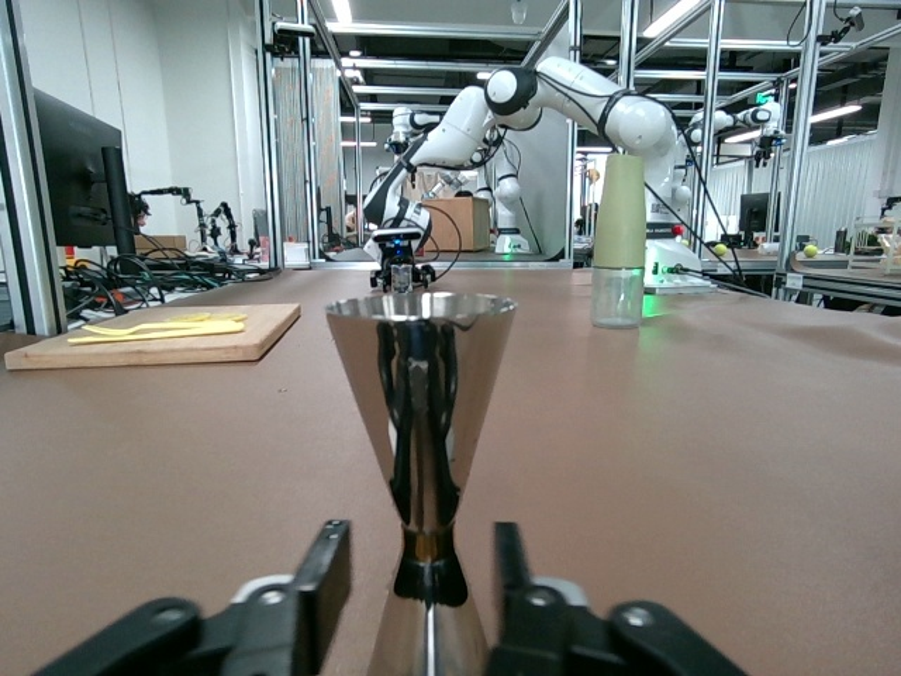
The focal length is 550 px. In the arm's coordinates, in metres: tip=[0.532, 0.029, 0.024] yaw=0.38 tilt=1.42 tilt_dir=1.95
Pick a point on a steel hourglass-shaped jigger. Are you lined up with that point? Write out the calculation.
Steel hourglass-shaped jigger: at (423, 409)
Going straight down, the gripper lands at: (425, 656)
Gap right in the picture ≈ 0.004 m
Gap up in the picture ≈ -0.026 m, ignoring height (the point only appears above the landing spot because of the viewpoint)
Picture right, in the arm's axes = (cos(yaw), sin(yaw)) = (cos(0.38), sin(0.38)) = (0.929, 0.371)
Picture up, in the arm's axes = (-sin(yaw), cos(yaw)) = (-0.371, 0.929)
Move = gap right × picture right + gap up × picture up = 0.004 × (0.929, 0.371) + (-0.026) × (-0.371, 0.929) = (0.013, -0.023) m
Target = tip + move = (0.532, 0.029) + (0.013, -0.023) = (0.545, 0.006) m
Length of the move = √(0.013² + (-0.023)²) = 0.026 m
Lined up (within 0.02 m)? 0.026 ≥ 0.02, so no
